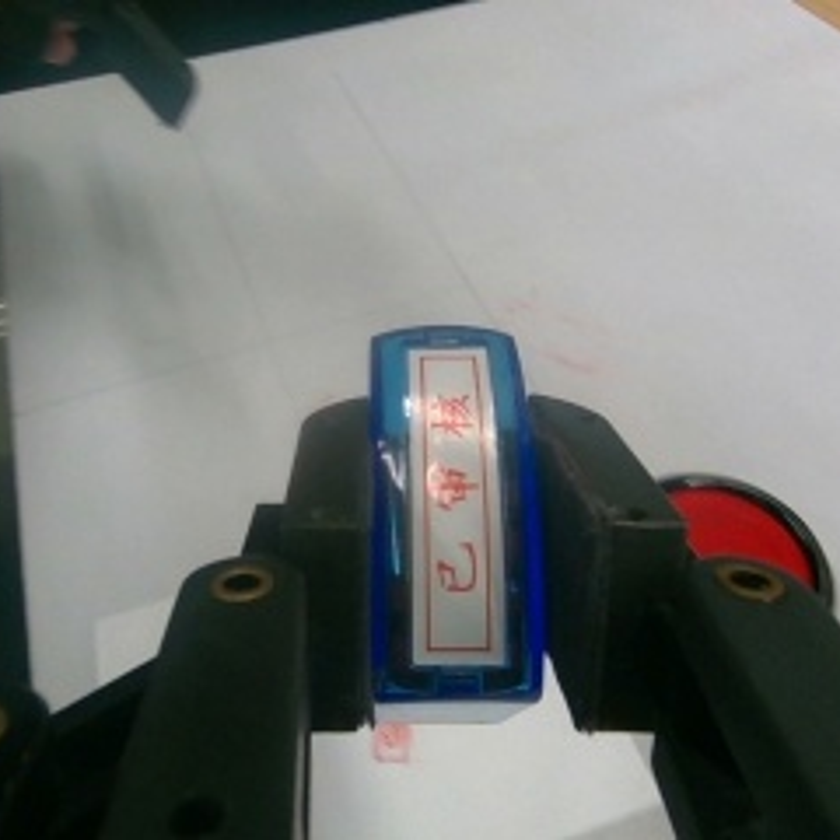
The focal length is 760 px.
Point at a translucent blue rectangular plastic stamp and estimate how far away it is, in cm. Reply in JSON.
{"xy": [456, 523], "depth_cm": 8.5}
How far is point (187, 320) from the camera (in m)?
0.332
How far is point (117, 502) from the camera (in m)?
0.278
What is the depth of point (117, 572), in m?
0.261
